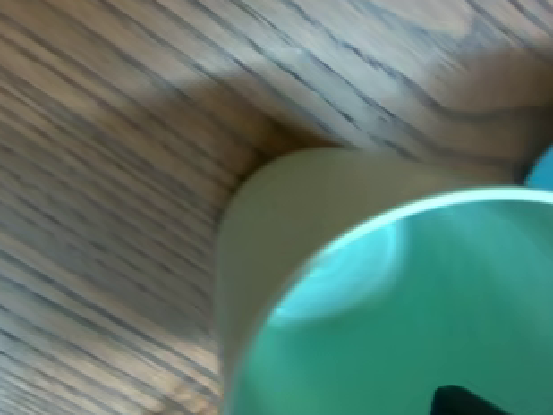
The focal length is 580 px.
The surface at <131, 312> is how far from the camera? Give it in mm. Close to 169 mm.
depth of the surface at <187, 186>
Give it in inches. Somewhere near 6 in.
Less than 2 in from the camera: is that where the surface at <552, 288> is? no
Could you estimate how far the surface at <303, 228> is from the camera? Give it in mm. The depth is 97 mm.
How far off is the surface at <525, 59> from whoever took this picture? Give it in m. Estimated at 0.17 m.
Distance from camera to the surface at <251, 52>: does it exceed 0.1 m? yes
